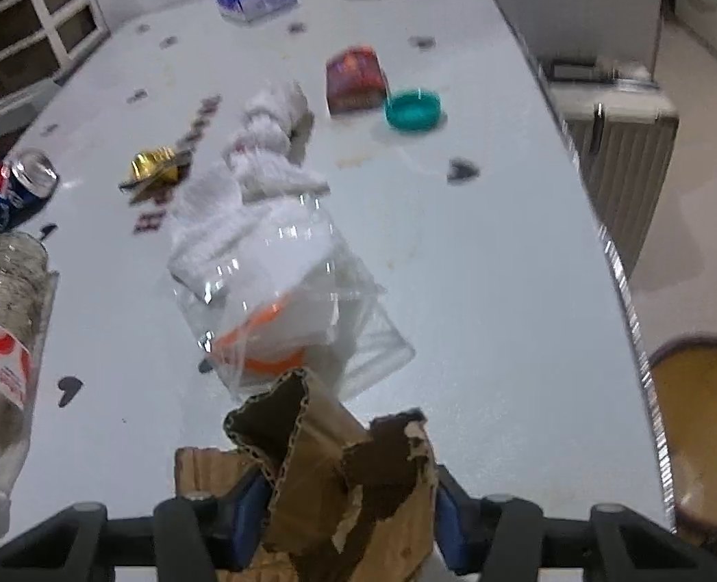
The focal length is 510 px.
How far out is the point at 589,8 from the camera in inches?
32.49

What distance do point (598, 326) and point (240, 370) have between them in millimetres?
208

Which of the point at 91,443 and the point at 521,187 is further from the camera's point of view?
the point at 521,187

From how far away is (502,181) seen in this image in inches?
14.51

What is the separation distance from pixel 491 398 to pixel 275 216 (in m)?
0.19

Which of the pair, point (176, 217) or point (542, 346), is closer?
point (542, 346)

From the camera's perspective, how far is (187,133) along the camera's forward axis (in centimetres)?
50.0

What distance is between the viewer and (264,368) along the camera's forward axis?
27.4 cm

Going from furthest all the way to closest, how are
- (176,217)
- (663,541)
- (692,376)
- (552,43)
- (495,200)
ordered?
1. (552,43)
2. (692,376)
3. (176,217)
4. (495,200)
5. (663,541)

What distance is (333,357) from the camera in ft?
0.96

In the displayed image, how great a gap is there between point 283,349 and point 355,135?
24.1 cm

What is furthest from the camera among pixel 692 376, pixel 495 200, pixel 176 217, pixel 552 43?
pixel 552 43

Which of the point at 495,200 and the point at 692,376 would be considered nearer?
the point at 495,200

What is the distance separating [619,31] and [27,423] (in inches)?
44.74

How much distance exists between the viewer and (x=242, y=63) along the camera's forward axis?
59.5 cm

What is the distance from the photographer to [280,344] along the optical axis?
0.866 feet

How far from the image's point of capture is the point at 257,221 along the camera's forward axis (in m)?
0.35

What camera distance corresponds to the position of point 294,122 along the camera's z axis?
0.43 m

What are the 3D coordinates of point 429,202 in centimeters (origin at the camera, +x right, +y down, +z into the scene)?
(5.1, -6.5, 36.5)

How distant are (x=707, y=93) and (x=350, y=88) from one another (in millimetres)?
2126

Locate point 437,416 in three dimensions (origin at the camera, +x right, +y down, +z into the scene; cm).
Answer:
(4.2, 6.5, 25.9)

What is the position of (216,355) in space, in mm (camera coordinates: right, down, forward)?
(-82, 36, 283)

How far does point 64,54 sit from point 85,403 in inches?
31.11
